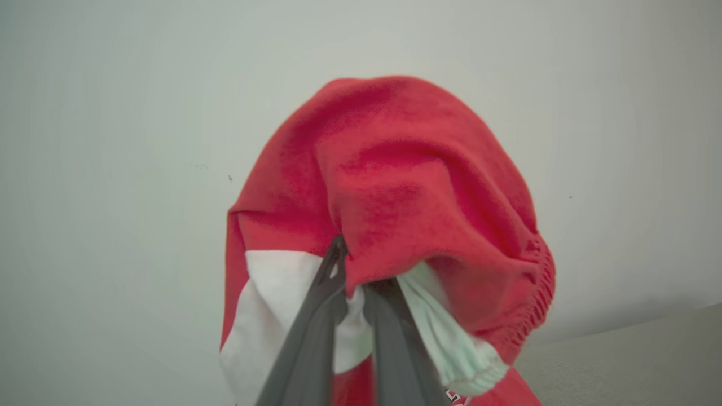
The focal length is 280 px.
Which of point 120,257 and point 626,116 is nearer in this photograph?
point 120,257

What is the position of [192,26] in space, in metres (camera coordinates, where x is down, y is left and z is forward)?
(-0.213, 0.180, 0.285)

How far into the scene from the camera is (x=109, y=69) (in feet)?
0.93

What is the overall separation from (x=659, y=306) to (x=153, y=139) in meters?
0.92

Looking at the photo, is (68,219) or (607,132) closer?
(68,219)

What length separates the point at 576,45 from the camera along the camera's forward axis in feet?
1.14

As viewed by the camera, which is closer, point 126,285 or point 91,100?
point 91,100

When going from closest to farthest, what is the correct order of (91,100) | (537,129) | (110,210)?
(91,100)
(110,210)
(537,129)

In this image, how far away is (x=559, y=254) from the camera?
45.0 centimetres

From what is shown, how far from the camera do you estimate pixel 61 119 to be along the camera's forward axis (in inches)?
11.43

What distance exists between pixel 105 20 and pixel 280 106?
0.20 metres

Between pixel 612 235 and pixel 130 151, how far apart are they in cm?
72.1

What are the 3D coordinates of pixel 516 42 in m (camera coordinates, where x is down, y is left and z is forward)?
(-0.230, -0.198, 0.337)

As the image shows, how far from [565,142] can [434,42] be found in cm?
23.9

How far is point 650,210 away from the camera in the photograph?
0.45 meters

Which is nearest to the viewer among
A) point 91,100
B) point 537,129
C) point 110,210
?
point 91,100

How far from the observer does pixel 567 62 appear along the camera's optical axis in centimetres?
35.3

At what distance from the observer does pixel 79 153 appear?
30.4 centimetres

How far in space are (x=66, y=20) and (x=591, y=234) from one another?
2.480 ft

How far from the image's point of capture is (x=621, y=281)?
1.604ft

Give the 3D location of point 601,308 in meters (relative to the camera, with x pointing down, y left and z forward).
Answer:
(0.159, -0.457, 0.502)

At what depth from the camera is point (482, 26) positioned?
1.070ft

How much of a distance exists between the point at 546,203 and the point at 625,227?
0.579ft
